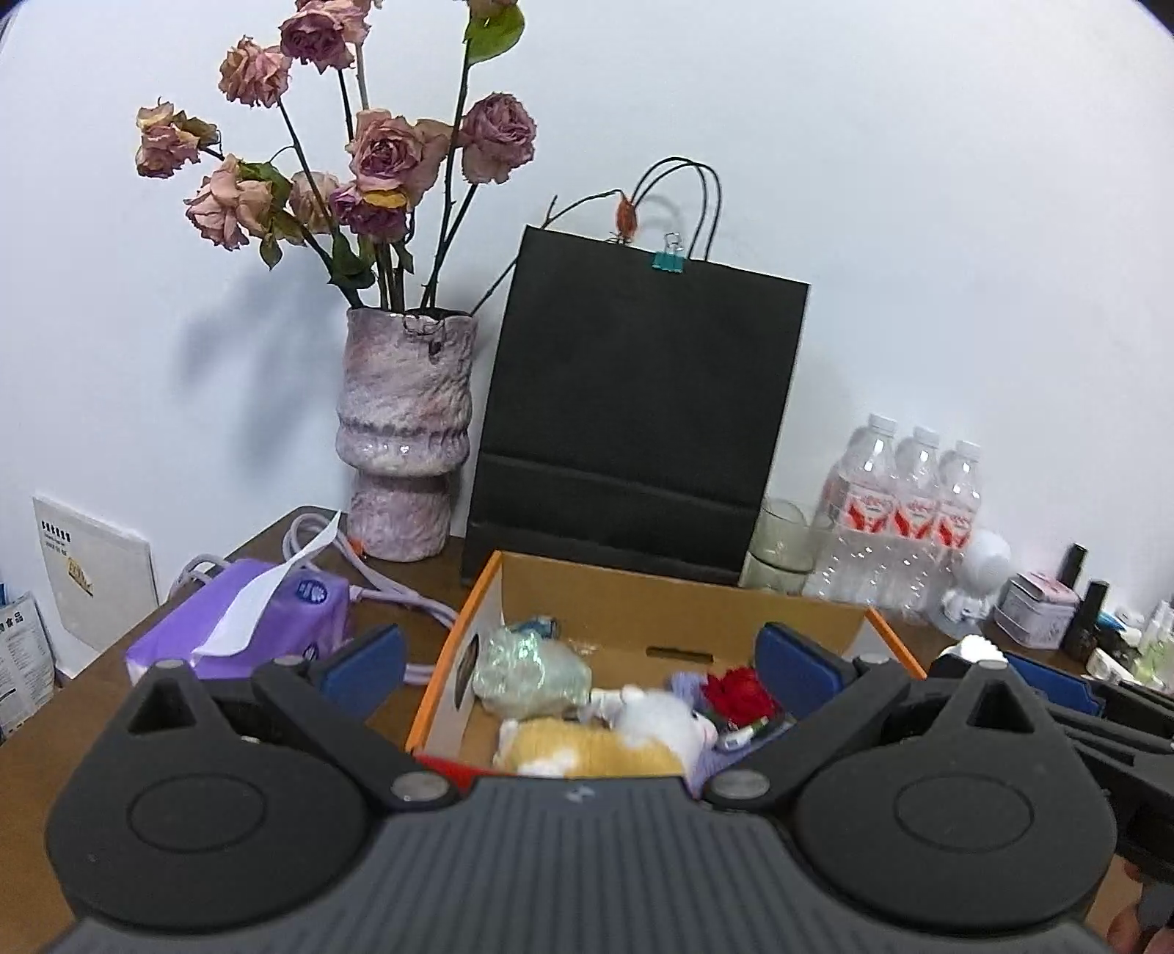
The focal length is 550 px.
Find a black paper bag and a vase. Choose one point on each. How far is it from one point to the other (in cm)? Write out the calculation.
Black paper bag: at (633, 412), depth ≈ 46.9 cm
Vase: at (405, 405), depth ≈ 46.4 cm
Difference across the image ≈ 20.1 cm
Depth difference = 46.9 - 46.4 = 0.5 cm
Distance = √(difference across the image² + depth difference²) = √(20.1² + 0.5²) = 20.1 cm
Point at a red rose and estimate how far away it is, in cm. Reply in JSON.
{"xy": [735, 697], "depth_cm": 34.2}
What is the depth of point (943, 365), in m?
0.528
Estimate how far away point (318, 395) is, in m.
0.599
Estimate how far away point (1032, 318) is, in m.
0.492
